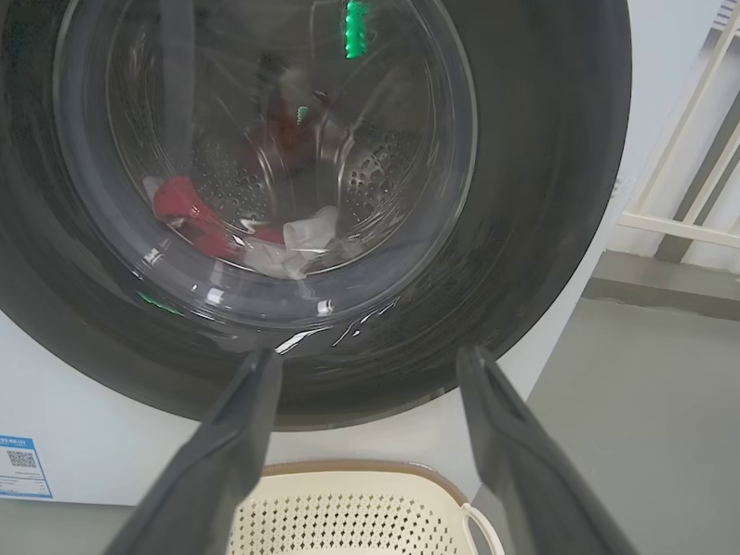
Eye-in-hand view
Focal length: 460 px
Determine whether pixel (x=24, y=151) is positioned at a distance of less than 70 centimeters from the camera.
A: Yes
B: No
Answer: A: Yes
Let me know whether pixel (x=706, y=484) is farther from the camera than 35 centimeters.
A: No
B: Yes
Answer: B: Yes
Camera distance of pixel (x=442, y=445)?
A: 101.8 centimeters
B: 50.0 centimeters
Answer: B: 50.0 centimeters
What's the camera depth reading for pixel (x=94, y=331)?
A: 19.1 centimeters
B: 6.0 centimeters
C: 10.7 centimeters
D: 34.0 centimeters
Answer: D: 34.0 centimeters
